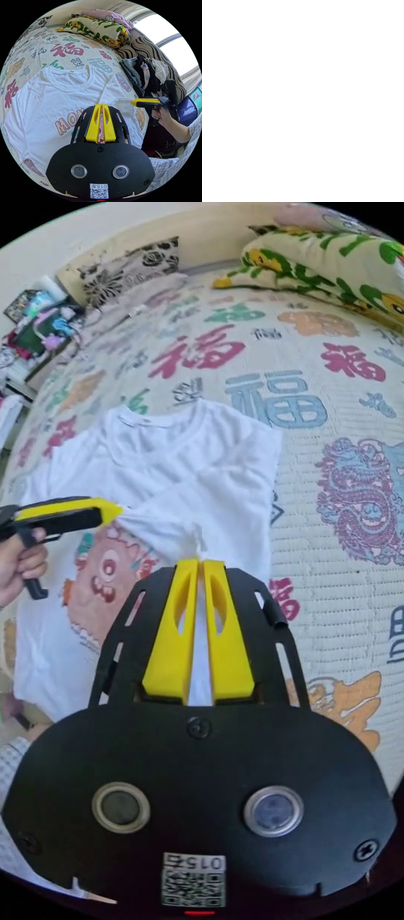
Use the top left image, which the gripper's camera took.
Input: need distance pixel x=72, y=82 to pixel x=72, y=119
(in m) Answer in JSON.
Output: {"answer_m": 0.138}
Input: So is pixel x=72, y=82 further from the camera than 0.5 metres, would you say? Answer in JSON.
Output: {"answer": false}
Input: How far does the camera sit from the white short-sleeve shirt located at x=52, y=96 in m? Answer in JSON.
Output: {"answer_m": 0.154}
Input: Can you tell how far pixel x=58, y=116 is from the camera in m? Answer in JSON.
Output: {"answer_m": 0.152}
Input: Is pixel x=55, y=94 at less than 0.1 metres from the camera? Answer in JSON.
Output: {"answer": false}
